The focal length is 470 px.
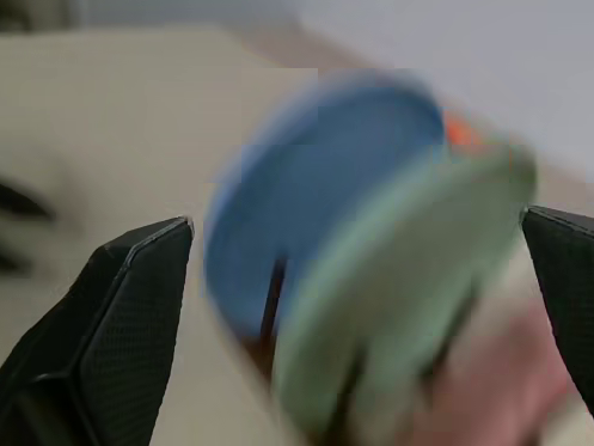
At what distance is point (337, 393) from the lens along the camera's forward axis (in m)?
0.25

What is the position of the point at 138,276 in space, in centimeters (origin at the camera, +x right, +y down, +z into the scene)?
(-2.4, 0.8, 7.3)

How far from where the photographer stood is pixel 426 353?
0.27m

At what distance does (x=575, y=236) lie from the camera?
8.1cm

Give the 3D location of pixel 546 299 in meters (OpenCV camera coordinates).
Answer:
(0.051, 0.015, 0.094)

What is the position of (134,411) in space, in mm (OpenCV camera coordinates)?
(-24, 28, 73)

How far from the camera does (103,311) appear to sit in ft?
0.21

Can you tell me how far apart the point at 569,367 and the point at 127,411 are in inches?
2.99

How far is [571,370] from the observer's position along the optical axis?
8.4cm

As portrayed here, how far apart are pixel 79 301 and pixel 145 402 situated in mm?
22

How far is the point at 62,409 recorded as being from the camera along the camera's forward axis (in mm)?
59

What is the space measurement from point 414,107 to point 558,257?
0.705 ft

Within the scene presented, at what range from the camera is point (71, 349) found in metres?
0.06

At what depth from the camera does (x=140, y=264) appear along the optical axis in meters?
0.07

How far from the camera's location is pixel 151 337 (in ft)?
0.26
